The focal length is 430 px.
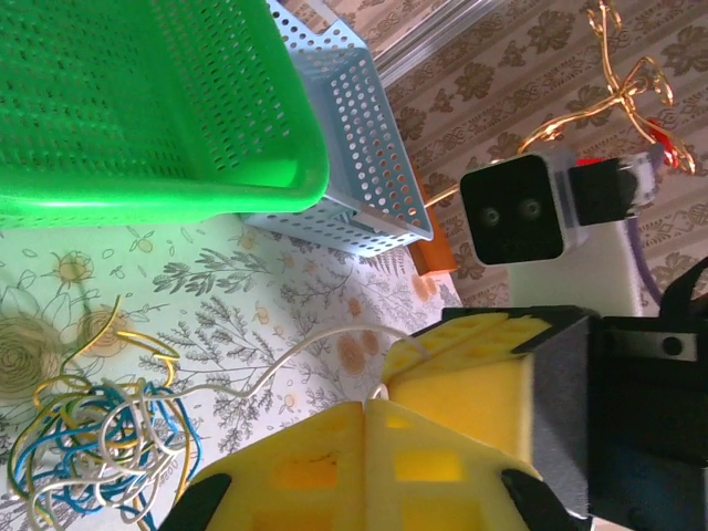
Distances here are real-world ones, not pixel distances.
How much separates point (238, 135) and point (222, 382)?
181 mm

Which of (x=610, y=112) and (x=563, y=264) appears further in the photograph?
(x=610, y=112)

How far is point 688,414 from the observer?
0.411 feet

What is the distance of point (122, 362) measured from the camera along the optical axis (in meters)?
0.233

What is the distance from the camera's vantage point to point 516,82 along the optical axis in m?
0.709

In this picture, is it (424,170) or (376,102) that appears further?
(424,170)

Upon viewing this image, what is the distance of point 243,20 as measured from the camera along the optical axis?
317 millimetres

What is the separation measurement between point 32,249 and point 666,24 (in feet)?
2.583

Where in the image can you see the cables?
(94,454)

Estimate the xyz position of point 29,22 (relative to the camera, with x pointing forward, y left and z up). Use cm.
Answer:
(26.6, 20.4, 15.2)

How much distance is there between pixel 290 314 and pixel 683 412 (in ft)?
0.911

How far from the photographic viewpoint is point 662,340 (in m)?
0.140

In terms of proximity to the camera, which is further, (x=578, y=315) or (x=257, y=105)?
(x=257, y=105)

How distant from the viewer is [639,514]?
126 millimetres

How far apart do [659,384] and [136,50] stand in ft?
1.280

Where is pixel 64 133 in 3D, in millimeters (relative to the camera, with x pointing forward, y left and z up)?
(255, 176, 80)

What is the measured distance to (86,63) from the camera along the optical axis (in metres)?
0.287

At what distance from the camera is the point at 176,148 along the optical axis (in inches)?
12.70
